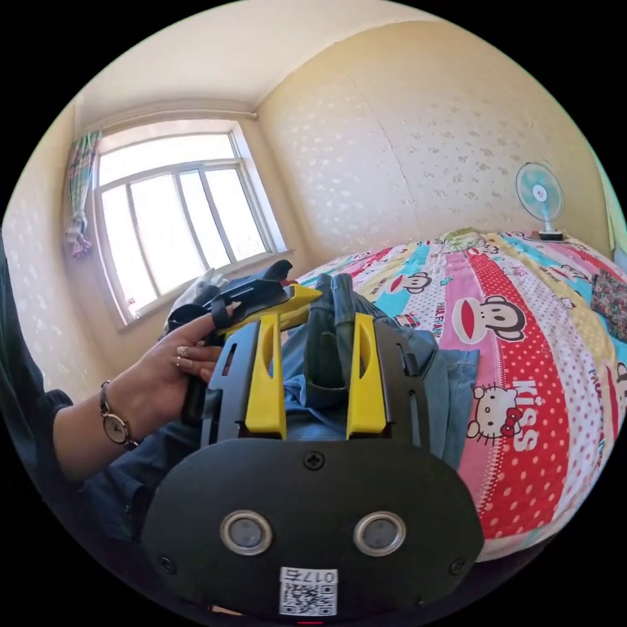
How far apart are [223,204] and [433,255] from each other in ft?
7.04

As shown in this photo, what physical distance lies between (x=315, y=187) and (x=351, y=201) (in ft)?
1.59

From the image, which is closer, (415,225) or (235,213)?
(415,225)

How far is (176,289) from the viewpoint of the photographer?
53.99 inches

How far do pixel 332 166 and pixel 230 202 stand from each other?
4.022 ft

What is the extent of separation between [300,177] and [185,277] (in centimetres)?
169.1

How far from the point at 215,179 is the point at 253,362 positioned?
253.5cm

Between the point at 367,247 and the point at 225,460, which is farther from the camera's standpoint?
the point at 367,247

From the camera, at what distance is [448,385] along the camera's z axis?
18.6cm

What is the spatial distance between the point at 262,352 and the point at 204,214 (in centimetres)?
219.3

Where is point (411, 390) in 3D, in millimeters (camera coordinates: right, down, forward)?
(42, 30, 69)

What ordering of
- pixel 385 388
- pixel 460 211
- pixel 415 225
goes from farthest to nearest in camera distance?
pixel 415 225 > pixel 460 211 > pixel 385 388

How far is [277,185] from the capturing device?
189.7 cm

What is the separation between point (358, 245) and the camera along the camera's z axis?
1.79 meters

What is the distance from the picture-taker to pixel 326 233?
1.96 meters

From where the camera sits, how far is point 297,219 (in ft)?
6.91

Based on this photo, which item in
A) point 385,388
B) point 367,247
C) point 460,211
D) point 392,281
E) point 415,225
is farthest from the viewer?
point 367,247

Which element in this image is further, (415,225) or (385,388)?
(415,225)

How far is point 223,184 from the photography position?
1.68 metres

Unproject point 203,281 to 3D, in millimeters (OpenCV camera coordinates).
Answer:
(-436, -155, 639)

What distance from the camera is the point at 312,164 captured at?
1.59 meters

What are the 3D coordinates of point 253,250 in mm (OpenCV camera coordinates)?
(-724, -852, 2050)

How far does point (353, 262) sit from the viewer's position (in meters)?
1.40
